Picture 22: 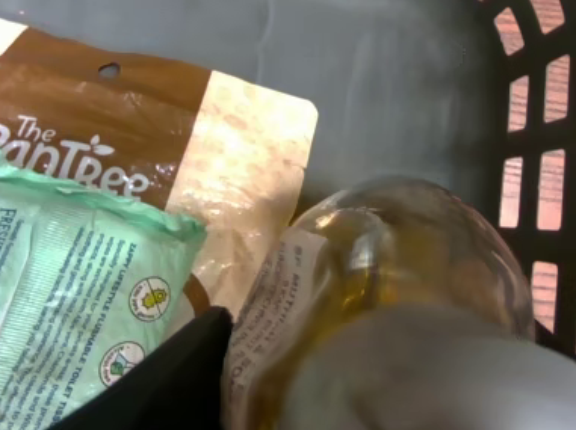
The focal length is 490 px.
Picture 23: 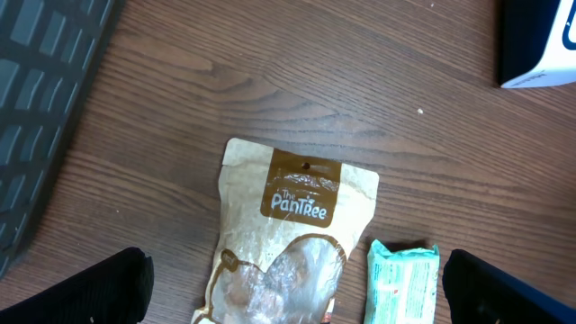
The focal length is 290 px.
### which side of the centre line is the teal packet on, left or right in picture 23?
right

